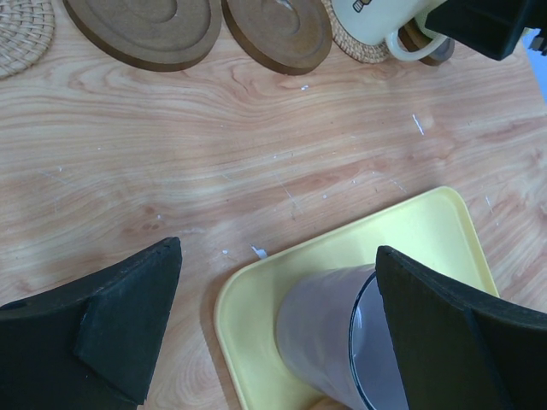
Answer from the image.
For a robot that picked up the tray at (x=430, y=226), which way would it carry it to reach the tan woven coaster at (x=27, y=20), left or right in the frame? Return JSON.
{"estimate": "left"}
Tell me whether the tan woven coaster at (x=27, y=20) needs to go down or up in the image to reach the tray at (x=430, y=226). Return JSON.
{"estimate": "down"}
To be at the tray at (x=430, y=226), must the tan woven coaster at (x=27, y=20) go farther from the camera or closer to it? Return JSON.
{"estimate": "farther"}
